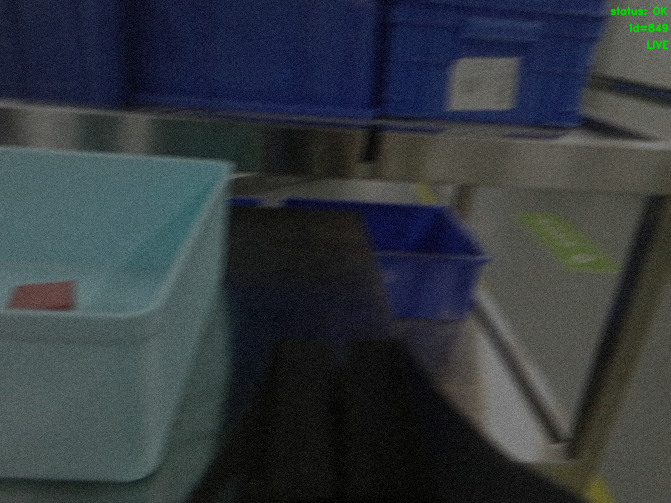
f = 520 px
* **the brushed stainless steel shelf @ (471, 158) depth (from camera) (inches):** 23.8
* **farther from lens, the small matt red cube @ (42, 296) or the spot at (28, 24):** spot at (28, 24)
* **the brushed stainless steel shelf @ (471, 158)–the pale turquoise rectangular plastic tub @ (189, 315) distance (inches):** 16.1
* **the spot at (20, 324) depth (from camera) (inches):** 8.4
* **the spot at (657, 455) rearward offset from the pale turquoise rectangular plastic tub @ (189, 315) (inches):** 42.8
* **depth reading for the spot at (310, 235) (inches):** 22.5
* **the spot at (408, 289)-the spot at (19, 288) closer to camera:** spot at (19, 288)
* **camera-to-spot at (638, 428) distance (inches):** 58.5
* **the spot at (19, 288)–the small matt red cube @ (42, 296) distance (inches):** 0.7
